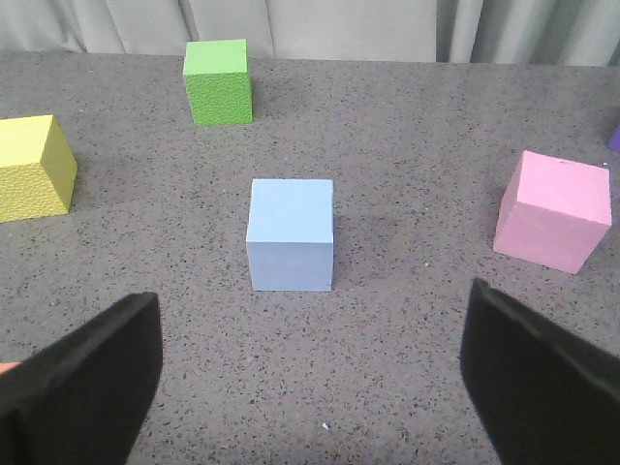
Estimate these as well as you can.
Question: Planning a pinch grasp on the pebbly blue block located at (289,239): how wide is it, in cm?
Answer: 5.7 centimetres

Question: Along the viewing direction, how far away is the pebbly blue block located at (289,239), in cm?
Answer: 31.6 centimetres

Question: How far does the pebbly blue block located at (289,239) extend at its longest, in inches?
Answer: 3.3 inches

